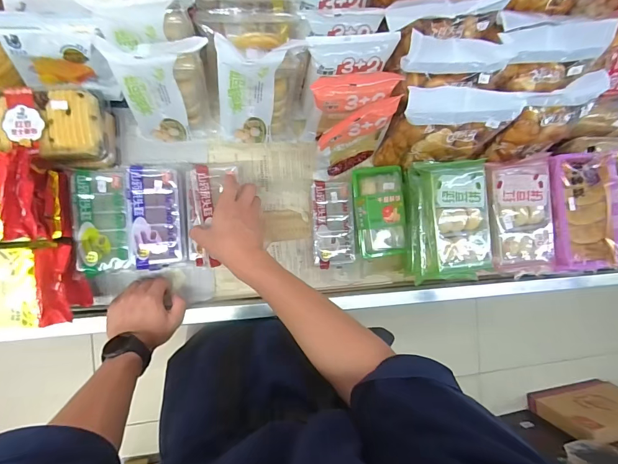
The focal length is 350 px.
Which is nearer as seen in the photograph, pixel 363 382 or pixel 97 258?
pixel 363 382

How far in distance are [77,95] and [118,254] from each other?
24.4 centimetres

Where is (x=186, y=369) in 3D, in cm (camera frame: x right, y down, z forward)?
(-18.8, 21.0, 52.0)

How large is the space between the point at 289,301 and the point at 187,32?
40.4cm

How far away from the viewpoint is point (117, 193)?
0.534 m

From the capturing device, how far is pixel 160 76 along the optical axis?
46.8cm

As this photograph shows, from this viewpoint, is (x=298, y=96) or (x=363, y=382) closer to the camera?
(x=363, y=382)

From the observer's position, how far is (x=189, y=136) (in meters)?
0.597

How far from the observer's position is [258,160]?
637 mm

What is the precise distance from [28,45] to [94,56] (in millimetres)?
77

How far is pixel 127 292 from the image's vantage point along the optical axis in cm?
53.1

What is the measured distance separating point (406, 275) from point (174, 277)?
42.3 centimetres

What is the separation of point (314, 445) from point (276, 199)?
0.439m

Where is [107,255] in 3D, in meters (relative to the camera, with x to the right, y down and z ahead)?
(-0.322, 0.038, 0.533)

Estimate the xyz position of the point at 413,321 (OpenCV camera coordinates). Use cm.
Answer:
(49.6, 42.8, 169.1)

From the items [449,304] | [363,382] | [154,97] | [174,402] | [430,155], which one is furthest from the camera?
[449,304]

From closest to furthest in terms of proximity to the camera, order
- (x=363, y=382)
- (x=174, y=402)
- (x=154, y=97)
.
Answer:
1. (x=363, y=382)
2. (x=174, y=402)
3. (x=154, y=97)

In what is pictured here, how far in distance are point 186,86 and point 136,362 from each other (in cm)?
40.3

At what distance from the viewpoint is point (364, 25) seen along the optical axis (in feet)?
1.719

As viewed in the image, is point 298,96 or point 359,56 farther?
point 298,96

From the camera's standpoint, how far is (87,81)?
0.515 m

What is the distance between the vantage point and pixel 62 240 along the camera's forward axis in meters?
0.509

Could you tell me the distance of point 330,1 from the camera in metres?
0.517
